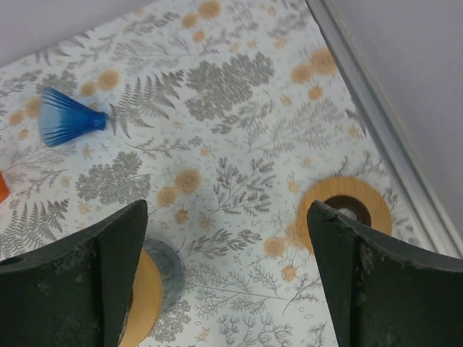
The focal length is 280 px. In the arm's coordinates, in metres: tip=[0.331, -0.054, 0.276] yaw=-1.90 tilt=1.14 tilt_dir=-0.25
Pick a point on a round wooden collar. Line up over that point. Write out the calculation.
Round wooden collar: at (340, 191)
Where the gripper would land: (261, 231)
Offset right in the picture ≈ 0.109 m
Offset up in the picture ≈ 0.050 m
Picture right, in the arm's axes = (cos(yaw), sin(yaw)) = (cos(-1.90), sin(-1.90)) = (-0.323, -0.946)
Picture up, in the arm's axes = (-sin(yaw), cos(yaw)) = (0.946, -0.323)
Move = offset right × picture right + offset up × picture up = 0.109 × (-0.323, -0.946) + 0.050 × (0.946, -0.323) = (0.012, -0.119) m
Goal = tip + move = (0.331, -0.054) + (0.012, -0.119) = (0.343, -0.173) m
Length of the move = √(0.012² + (-0.119)²) = 0.120 m
Lined up before the move (within 0.02 m)? 0.120 ≥ 0.02, so no
